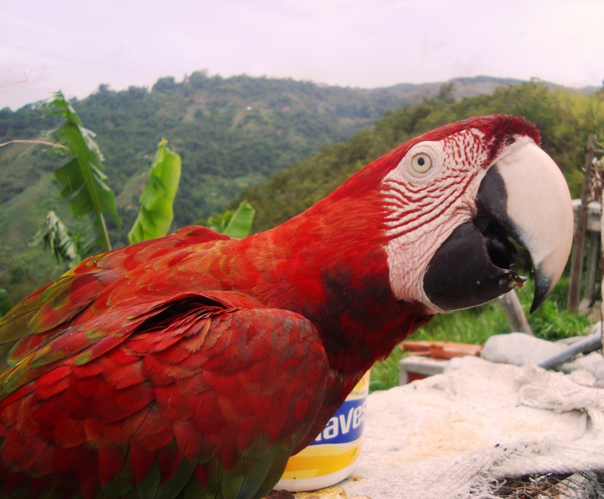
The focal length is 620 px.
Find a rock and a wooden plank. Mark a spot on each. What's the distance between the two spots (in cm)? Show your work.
Rock: pixel (518, 348), depth ≈ 232.7 cm
Wooden plank: pixel (580, 231), depth ≈ 294.7 cm
Offset across the image ≈ 68.6 cm
Depth offset = 294.7 − 232.7 = 62.0 cm
Total distance = √(offset across the image² + depth offset²) = √(68.6² + 62.0²) = 92.5 cm
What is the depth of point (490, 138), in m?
1.109
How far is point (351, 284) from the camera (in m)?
1.125
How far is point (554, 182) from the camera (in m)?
1.082
